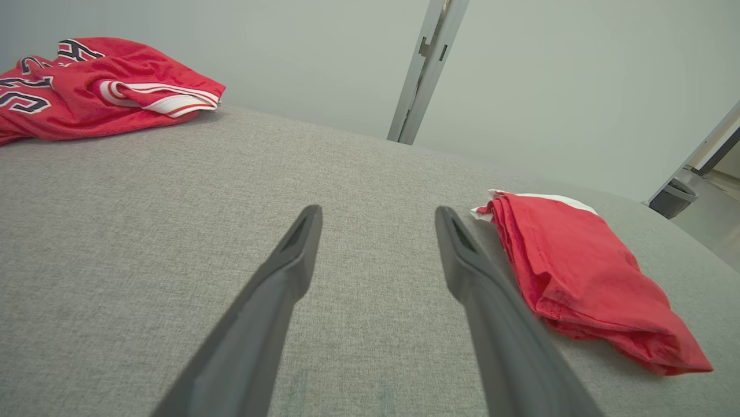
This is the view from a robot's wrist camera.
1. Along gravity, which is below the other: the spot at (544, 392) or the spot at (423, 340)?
The spot at (423, 340)
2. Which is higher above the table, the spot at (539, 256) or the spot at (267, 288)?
The spot at (267, 288)
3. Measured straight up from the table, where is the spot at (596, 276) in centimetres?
5.1 centimetres
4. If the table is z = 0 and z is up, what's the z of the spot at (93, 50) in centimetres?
3.6 centimetres
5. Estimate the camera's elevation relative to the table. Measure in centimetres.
18.1 centimetres
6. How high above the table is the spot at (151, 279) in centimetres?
0.0 centimetres
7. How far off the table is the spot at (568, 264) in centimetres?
4.8 centimetres
